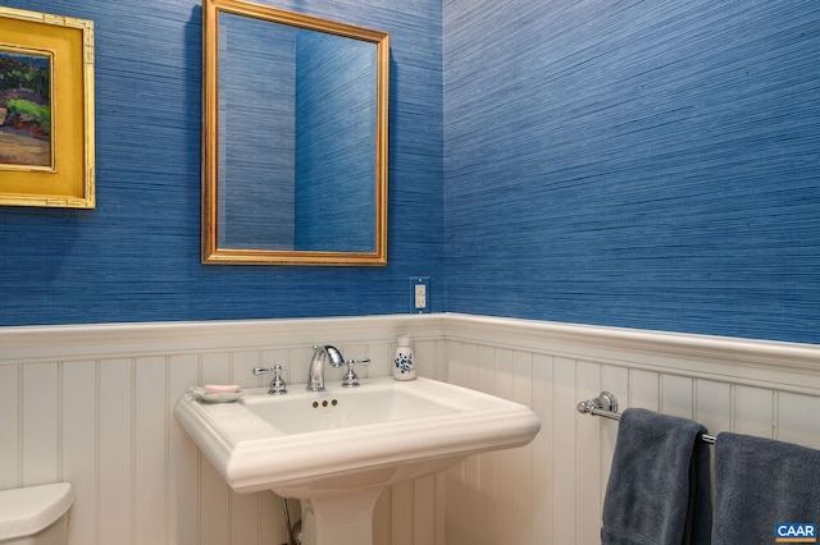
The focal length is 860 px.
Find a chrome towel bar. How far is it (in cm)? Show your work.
Pixel: (611, 410)
Edge pixels: (578, 403), (714, 439)
Size in the image = sqrt((714 - 578)^2 + (439 - 403)^2) = 141 px
Actual size ≈ 30.0 cm
Distance = focal length * actual size / size in the image = 860 * 30.0 / 141 = 183.0 cm
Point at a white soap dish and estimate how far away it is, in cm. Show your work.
Pixel: (215, 397)
Edge pixels: (188, 390), (241, 397)
Size in the image = sqrt((241 - 188)^2 + (397 - 390)^2) = 53 px
Actual size ≈ 11.9 cm
Distance = focal length * actual size / size in the image = 860 * 11.9 / 53 = 193.1 cm
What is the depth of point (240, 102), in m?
2.098
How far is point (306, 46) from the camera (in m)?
2.193
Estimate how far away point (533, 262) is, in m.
2.085
